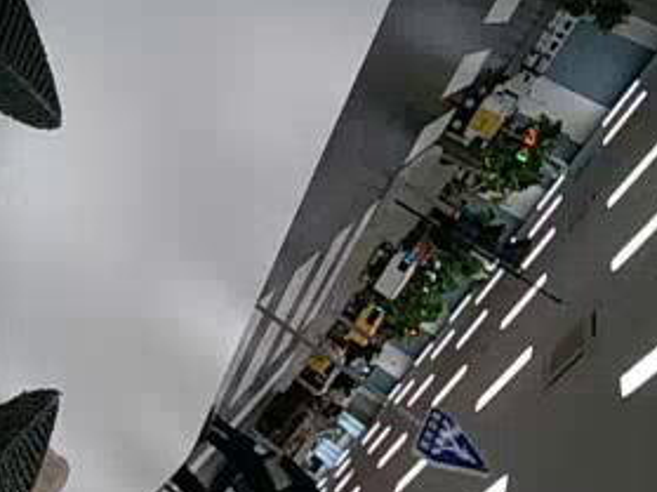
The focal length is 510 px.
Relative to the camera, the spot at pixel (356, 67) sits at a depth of 50.4cm.
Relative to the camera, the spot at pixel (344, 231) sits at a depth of 542.9cm.
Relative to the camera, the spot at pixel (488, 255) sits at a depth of 788.7cm.
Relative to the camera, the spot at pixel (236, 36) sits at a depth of 30.1cm.
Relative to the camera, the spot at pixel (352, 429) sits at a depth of 776.6cm.
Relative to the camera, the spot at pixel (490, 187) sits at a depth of 798.1cm.
